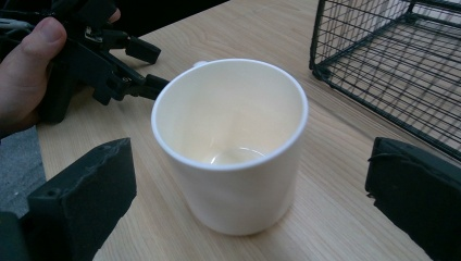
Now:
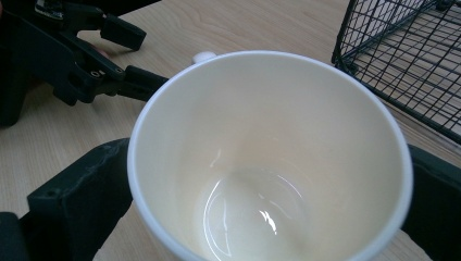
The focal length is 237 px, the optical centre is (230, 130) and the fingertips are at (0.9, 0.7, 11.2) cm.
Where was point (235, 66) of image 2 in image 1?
[218, 69]
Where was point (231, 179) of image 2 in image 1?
[223, 156]
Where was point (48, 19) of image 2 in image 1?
[93, 42]
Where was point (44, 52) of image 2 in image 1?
[91, 64]
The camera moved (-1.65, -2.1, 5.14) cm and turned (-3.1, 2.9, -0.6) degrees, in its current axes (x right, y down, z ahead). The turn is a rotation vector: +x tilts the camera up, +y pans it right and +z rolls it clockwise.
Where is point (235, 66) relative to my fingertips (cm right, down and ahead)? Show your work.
Same point in image 1: (218, 69)
Lens distortion: small
Corrected for the turn = (218, 69) rotated by (3.1, -2.9, 0.6) degrees = (206, 55)
Shift in x = 206 - 235 = -29 px
Pixels from centre = 206 - 230 = -24 px
Depth = (focal length * move right - pixels from centre * move ahead) / shift = (237 * (-1.65) - (-24) * 5.14) / (-29) = (-391.05 - (-123.36)) / (-29) = -267.69 / (-29) = 9.2 cm
Right of the camera = (x - centre x) * depth / focal length = (235 - 230) * 9.2 / 237 = 0.2 cm
Down from the camera = (y - centre y) * depth / focal length = (66 - 130) * 9.2 / 237 = -2.5 cm
From the fingertips = (right, down, depth) - fingertips = (0.2, -2.5, 9.2) - (0.9, 0.7, 11.2) = (-0.7, -3.2, -2.0) cm
Would closing now pinch that exact spot? no
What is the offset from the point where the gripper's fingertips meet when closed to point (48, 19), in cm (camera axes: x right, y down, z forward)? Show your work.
Same point in image 1: (93, 42)
Lens distortion: small
Corrected for the turn = (93, 42) rotated by (3.1, -2.9, 0.6) degrees = (74, 22)
Shift in x = 74 - 48 = 26 px
Pixels from centre = 74 - 230 = -156 px
Depth = (focal length * move right - pixels from centre * move ahead) / shift = (237 * (-1.65) - (-156) * 5.14) / 26 = (-391.05 - (-801.84)) / 26 = 410.79 / 26 = 15.8 cm
Right of the camera = (x - centre x) * depth / focal length = (48 - 230) * 15.8 / 237 = -12.1 cm
Down from the camera = (y - centre y) * depth / focal length = (19 - 130) * 15.8 / 237 = -7.4 cm
From the fingertips = (right, down, depth) - fingertips = (-12.1, -7.4, 15.8) - (0.9, 0.7, 11.2) = (-13.0, -8.1, 4.6) cm
Would closing now pinch that exact spot? no
